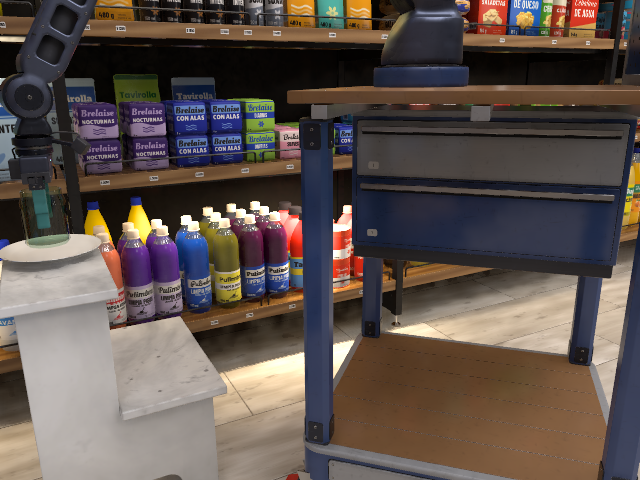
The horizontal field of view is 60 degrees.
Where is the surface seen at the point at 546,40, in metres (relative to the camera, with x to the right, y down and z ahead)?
(0.813, -0.716, 1.980)

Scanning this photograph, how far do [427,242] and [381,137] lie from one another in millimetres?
251

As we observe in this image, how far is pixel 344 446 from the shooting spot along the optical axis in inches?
42.94

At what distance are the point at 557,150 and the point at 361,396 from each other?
0.674 m

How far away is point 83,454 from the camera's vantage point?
3.487ft

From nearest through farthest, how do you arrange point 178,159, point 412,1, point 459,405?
point 412,1 < point 459,405 < point 178,159

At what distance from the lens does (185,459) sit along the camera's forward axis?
1.170 metres

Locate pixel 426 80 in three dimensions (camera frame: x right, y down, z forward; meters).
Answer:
(0.210, -0.315, 1.089)

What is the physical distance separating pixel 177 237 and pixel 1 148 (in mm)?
531

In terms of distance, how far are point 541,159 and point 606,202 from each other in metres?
0.150

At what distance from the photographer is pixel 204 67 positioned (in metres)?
1.864

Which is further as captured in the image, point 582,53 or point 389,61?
point 582,53

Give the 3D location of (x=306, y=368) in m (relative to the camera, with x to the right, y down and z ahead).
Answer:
(-0.026, 0.247, 1.060)

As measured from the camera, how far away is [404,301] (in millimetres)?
2206

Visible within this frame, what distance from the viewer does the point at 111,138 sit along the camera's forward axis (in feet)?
4.643

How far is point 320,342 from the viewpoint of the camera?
1030 millimetres

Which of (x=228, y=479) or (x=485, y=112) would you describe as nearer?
(x=485, y=112)

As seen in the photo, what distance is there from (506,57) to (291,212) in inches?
52.59

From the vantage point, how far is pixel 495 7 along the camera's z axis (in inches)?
73.58

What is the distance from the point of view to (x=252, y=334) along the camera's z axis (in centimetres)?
193.2

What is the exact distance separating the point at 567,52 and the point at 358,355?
58.40 inches

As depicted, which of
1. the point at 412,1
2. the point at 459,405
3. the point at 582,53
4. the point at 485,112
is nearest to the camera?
the point at 485,112

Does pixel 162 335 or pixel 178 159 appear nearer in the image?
pixel 162 335
